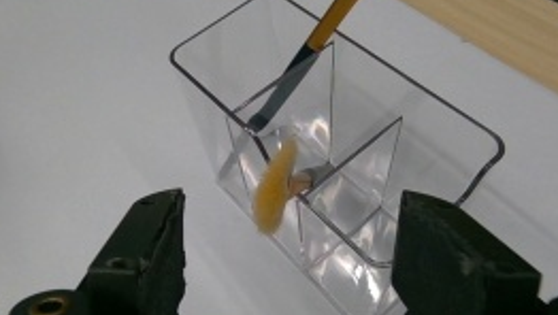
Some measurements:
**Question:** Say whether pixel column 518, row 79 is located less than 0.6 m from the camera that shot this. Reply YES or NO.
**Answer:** YES.

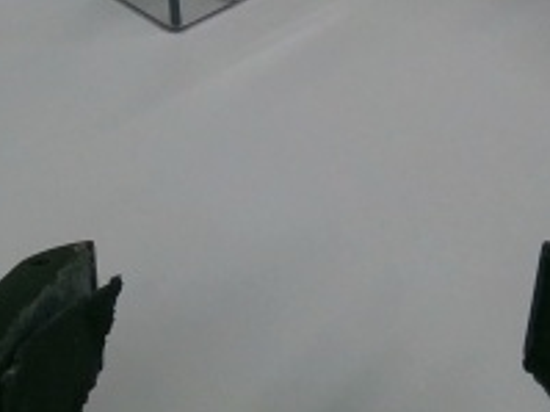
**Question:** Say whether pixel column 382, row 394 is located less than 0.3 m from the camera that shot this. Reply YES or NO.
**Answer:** YES.

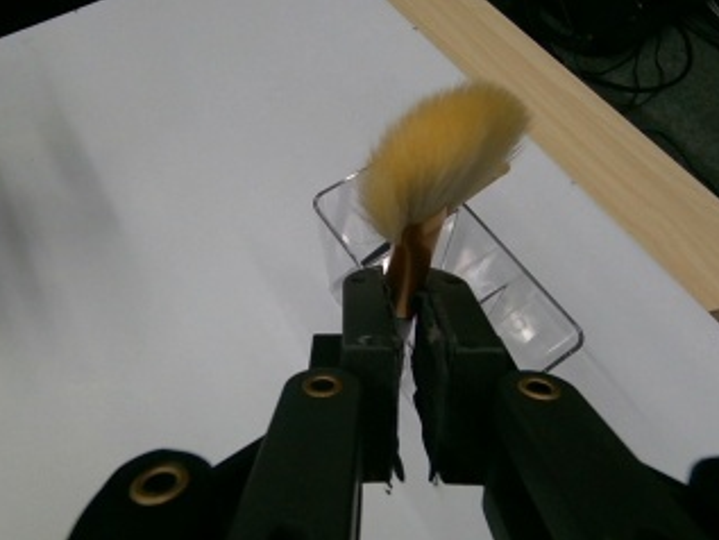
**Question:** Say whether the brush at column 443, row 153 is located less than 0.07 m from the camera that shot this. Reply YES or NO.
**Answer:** NO.

